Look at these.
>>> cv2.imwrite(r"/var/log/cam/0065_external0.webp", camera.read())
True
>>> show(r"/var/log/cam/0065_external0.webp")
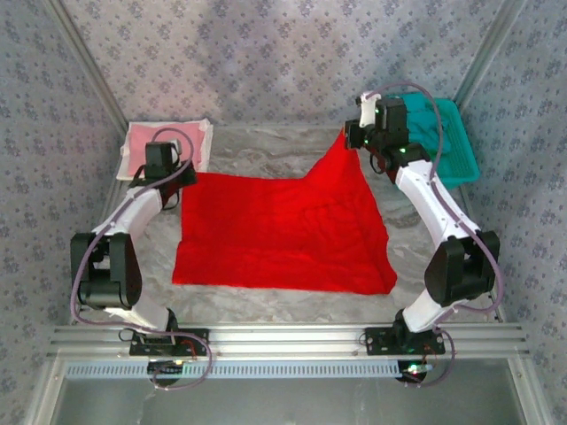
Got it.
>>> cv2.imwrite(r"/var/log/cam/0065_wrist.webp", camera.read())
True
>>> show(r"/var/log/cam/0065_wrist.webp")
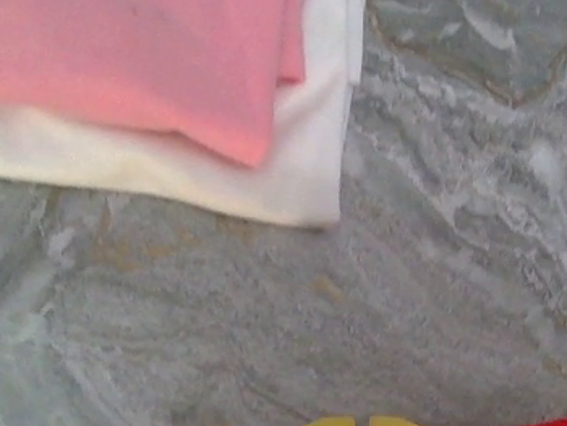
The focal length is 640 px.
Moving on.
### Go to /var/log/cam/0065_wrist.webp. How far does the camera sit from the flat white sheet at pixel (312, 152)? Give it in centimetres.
24 cm

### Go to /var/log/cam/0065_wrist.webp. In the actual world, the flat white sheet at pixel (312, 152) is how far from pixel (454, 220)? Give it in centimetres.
7 cm

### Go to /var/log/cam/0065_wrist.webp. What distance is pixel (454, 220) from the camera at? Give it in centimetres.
26 cm

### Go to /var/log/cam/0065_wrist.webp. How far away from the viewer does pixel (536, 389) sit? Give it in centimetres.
24 cm

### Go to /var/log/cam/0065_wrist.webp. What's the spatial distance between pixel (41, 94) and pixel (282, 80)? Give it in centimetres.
9 cm

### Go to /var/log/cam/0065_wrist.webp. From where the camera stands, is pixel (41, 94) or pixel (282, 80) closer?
pixel (41, 94)

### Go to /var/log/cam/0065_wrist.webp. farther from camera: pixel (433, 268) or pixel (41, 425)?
pixel (433, 268)

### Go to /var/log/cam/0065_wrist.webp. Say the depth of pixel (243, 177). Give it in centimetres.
24 cm

